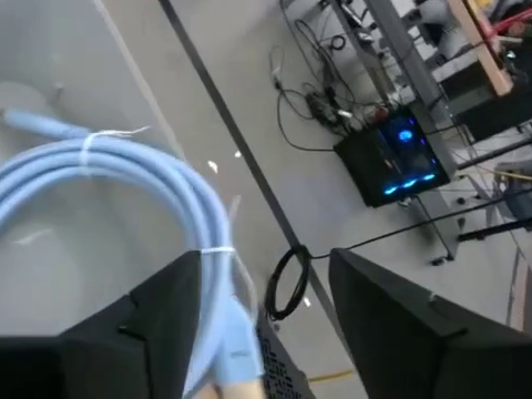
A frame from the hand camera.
| the white bin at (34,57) lateral side relative to the gripper | left |
| the white bin depth along approach from the gripper tips (m) | 0.113 |
